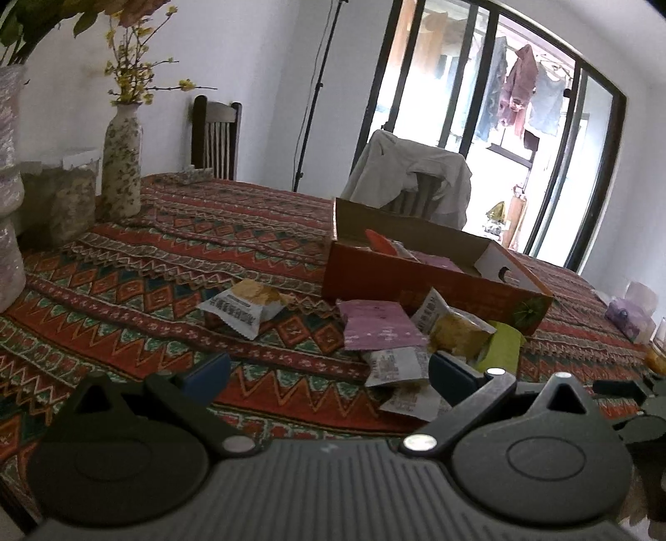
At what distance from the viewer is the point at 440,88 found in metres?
1.873

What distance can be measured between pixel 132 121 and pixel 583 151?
324.5cm

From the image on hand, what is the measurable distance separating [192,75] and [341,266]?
79.4cm

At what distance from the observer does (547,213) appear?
2.155 metres

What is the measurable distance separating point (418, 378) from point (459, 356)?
6.0 centimetres

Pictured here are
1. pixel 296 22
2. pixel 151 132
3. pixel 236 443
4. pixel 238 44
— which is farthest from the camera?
pixel 296 22

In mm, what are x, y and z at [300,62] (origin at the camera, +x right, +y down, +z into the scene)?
(-197, -1379, 1646)

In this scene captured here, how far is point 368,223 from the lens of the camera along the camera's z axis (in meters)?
0.549

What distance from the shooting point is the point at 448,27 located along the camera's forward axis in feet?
5.856

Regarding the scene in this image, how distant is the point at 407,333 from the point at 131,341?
247 millimetres

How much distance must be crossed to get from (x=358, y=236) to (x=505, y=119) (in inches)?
133.01

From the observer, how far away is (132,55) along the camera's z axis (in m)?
0.330

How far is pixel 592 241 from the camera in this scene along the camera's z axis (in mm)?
2152

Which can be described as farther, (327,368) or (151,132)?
(151,132)

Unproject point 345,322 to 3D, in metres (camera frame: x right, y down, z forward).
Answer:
(0.015, 0.046, 0.318)

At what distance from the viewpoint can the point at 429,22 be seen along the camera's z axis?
5.915ft

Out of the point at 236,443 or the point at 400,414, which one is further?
the point at 400,414

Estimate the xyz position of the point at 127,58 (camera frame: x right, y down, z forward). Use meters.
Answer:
(-0.328, -0.353, 0.325)

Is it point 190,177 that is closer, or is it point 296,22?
point 190,177

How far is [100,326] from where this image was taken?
0.225 m

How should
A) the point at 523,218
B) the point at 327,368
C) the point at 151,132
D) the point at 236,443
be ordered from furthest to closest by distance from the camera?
the point at 523,218 → the point at 151,132 → the point at 327,368 → the point at 236,443

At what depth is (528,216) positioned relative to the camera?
3469 millimetres

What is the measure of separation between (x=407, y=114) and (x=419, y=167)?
979 millimetres
